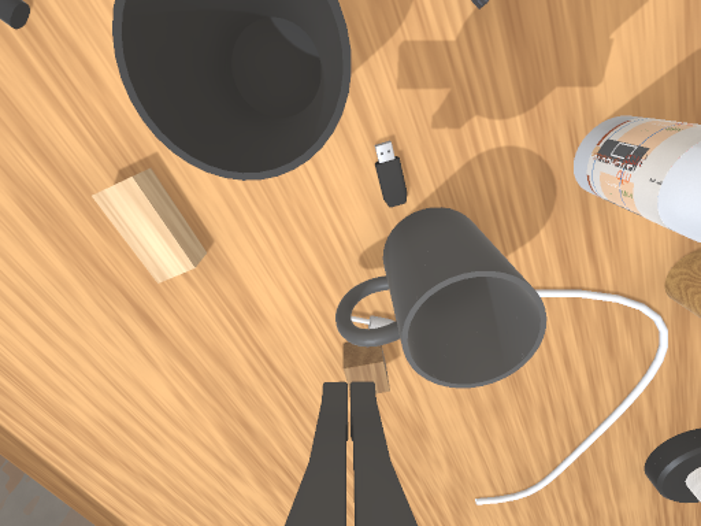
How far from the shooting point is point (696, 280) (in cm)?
25.9

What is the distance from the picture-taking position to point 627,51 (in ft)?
0.703

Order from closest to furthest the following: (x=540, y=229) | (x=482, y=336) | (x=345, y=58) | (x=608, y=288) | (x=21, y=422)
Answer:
(x=345, y=58) → (x=482, y=336) → (x=540, y=229) → (x=608, y=288) → (x=21, y=422)

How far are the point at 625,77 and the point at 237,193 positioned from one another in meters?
0.249

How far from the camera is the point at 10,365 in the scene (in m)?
0.307

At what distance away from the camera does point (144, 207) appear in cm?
22.5

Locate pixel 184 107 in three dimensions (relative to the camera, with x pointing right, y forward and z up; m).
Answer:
(-0.071, 0.158, 0.067)

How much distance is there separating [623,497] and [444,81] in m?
0.478

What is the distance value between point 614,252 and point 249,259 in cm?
26.7

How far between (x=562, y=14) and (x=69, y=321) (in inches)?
15.47

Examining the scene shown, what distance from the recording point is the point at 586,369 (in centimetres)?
32.2

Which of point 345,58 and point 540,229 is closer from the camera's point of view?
point 345,58

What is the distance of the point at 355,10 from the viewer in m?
0.203

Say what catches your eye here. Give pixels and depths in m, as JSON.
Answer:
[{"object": "block", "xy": [151, 225], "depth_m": 0.230}, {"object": "plug", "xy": [390, 176], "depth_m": 0.234}, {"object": "cup", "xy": [236, 78], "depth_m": 0.213}, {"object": "mug", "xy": [457, 317], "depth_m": 0.252}, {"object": "bottle", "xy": [645, 170], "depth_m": 0.185}, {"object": "cube", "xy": [366, 366], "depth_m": 0.276}]

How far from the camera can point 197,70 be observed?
17.4cm

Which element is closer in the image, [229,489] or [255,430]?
[255,430]

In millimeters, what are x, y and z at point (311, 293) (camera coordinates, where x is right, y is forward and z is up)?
(-30, 282, -24)

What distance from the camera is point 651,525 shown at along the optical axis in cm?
43.2
